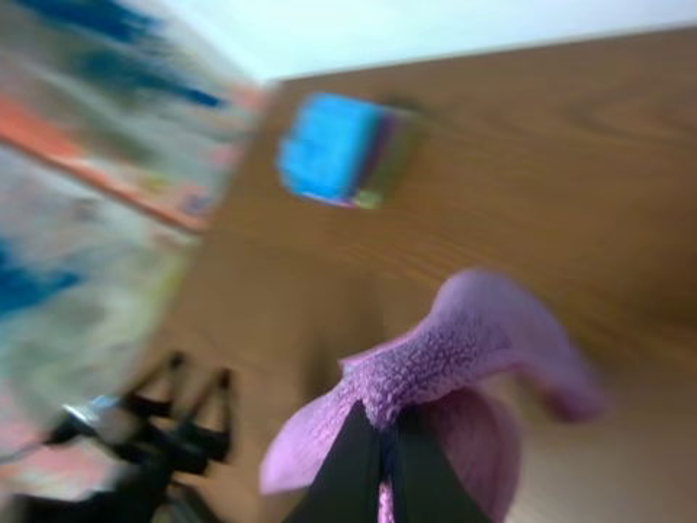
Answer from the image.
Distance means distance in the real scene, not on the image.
1. Please give distance of pixel <16, 384> from pixel <689, 382>. Reply in plain English.
~1289 millimetres
2. Who's closer to the camera, pixel <458, 485> or pixel <60, 483>? Reply in plain English.
Pixel <458, 485> is nearer the lens.
3. Which one is deeper in the image, pixel <689, 382> or pixel <84, 368>? Reply in plain English.
The more distant is pixel <84, 368>.
4. How far is it from pixel <129, 250> over to pixel <458, 485>? Reply in plain English.
Somewhere around 1265 millimetres.
5. Would pixel <22, 265> be more than 700 millimetres from the camera in this shot?
yes
